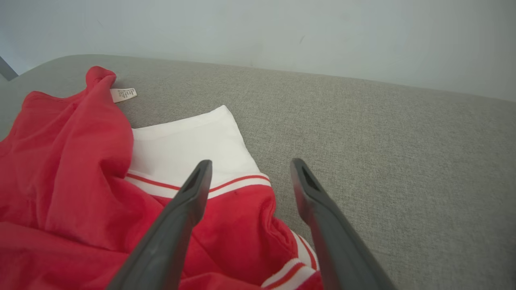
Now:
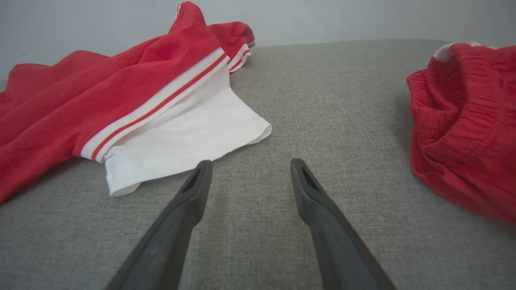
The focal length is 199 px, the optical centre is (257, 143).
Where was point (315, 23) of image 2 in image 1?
[412, 55]
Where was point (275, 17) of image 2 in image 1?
[366, 39]
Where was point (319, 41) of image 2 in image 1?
[410, 74]
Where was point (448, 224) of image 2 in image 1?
out of view
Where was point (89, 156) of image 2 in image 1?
hidden
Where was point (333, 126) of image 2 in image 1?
[445, 253]
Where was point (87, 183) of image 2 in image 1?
hidden
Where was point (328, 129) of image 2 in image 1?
[438, 257]
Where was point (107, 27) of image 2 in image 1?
[186, 19]
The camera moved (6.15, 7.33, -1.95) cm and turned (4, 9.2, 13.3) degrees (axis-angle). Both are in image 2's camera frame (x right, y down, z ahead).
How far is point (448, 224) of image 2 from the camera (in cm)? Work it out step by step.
In image 1: out of view, so can't triangulate
Depth by eye ≈ 11.4 cm
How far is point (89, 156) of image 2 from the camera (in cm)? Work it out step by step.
In image 1: hidden, so can't triangulate
Depth by eye ≈ 14.8 cm
